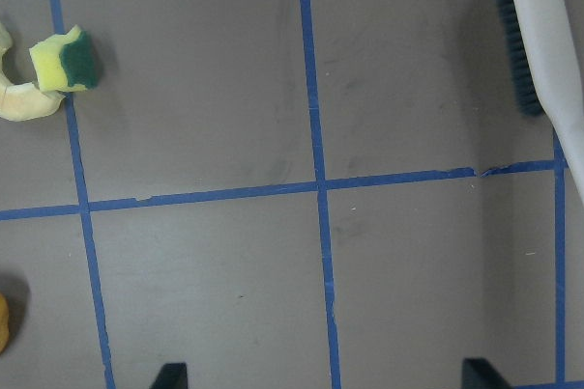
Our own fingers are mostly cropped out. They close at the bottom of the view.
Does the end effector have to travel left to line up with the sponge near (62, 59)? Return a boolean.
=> True
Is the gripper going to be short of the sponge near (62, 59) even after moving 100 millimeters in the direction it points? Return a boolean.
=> True
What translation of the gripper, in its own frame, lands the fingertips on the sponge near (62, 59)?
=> 212 millimeters left, 168 millimeters up, 249 millimeters forward
